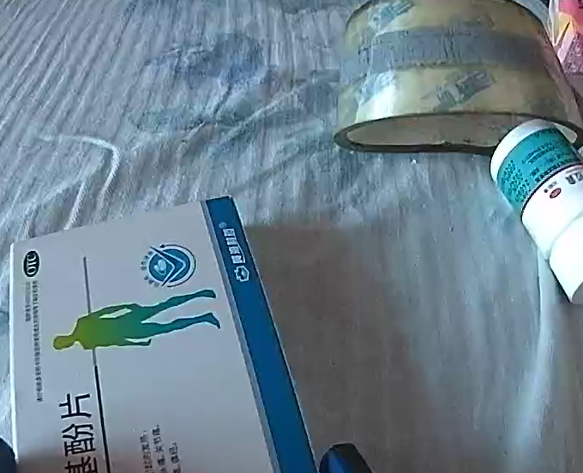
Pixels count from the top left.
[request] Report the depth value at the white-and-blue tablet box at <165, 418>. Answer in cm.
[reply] 11.0
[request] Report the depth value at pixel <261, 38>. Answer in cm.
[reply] 26.0
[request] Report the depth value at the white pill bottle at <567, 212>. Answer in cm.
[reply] 15.8
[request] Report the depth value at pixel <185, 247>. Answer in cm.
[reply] 14.0
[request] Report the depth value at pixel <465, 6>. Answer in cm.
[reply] 16.5
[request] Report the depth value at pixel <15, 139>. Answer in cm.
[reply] 20.1
